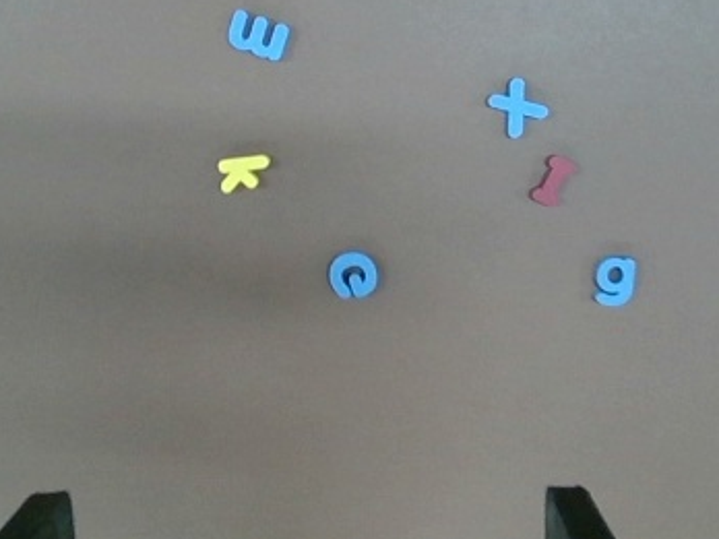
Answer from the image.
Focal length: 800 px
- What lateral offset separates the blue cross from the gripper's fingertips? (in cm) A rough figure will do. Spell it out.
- eleven centimetres to the right
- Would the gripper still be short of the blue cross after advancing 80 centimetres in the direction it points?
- no
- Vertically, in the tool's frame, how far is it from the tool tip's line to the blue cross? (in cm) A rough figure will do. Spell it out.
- nine centimetres up
